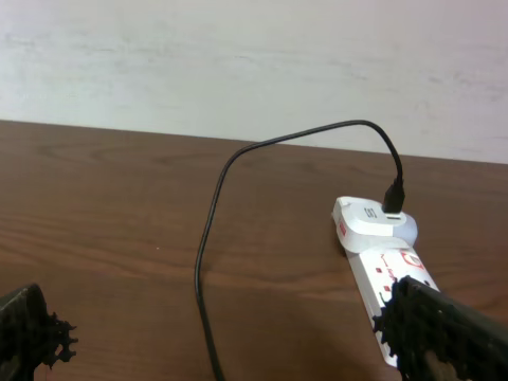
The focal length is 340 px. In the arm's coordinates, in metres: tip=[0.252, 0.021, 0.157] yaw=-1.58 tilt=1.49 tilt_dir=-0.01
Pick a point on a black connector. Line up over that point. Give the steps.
Black connector: at (393, 202)
Where the gripper would land: below the picture
Error right in the picture: about 0.176 m
Error up in the picture: about 0.221 m
Picture right, in the arm's axes = (cos(yaw), sin(yaw)) = (cos(-1.58), sin(-1.58)) = (-0.009, -1.000)
Picture up, in the arm's axes = (-sin(yaw), cos(yaw)) = (1.000, -0.009)
Move = error right * picture right + error up * picture up = 0.176 * (-0.009, -1.000) + 0.221 * (1.000, -0.009) = (0.219, -0.178) m
New position = tip + move = (0.252, 0.021) + (0.219, -0.178) = (0.471, -0.157) m
Length of the move = sqrt(0.219^2 + (-0.178)^2) = 0.282 m
Lined up already (within 0.02 m)? 0.282 >= 0.02, so no
